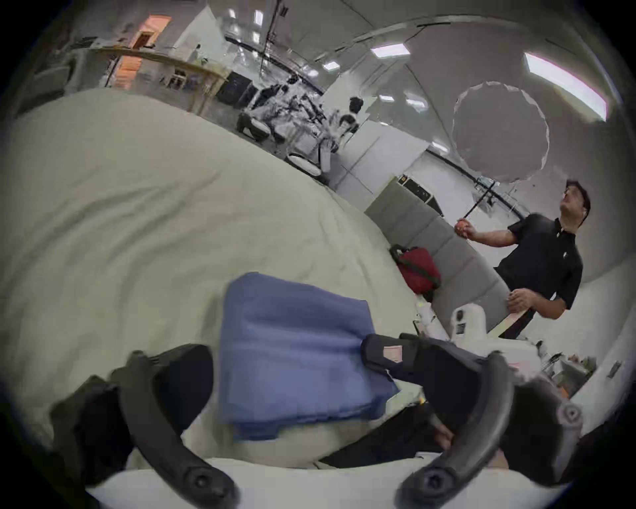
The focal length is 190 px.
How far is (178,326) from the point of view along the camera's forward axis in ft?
0.44

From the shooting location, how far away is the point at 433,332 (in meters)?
0.59

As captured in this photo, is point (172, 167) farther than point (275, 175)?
No

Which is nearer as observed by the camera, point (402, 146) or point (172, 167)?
point (172, 167)

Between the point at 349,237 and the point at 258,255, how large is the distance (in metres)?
0.46

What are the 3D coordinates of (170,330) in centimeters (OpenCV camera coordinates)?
(-13.2, 6.7, 12.6)

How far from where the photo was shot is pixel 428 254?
84.0 centimetres

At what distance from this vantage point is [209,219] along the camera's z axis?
0.869 ft

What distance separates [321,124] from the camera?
6.630 ft

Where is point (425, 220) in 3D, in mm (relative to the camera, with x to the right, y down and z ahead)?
(610, -197, 956)

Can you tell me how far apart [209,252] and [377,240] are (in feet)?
2.82

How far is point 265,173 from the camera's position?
607 millimetres

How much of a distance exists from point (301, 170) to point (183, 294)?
8.133ft

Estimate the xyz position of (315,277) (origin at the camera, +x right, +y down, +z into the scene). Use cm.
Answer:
(-0.4, 4.1, 35.0)

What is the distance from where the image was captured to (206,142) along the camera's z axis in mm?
487

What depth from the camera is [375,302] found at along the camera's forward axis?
44.6 cm

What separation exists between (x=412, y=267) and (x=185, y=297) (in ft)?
2.85

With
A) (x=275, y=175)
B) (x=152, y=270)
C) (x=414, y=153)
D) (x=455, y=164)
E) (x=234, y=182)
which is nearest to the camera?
(x=152, y=270)

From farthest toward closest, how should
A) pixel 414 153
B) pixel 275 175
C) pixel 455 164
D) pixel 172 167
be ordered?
pixel 455 164 > pixel 414 153 > pixel 275 175 > pixel 172 167

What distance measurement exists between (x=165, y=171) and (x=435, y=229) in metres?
1.13

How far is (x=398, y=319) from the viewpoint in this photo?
1.542 feet

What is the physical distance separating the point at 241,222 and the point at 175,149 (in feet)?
0.97
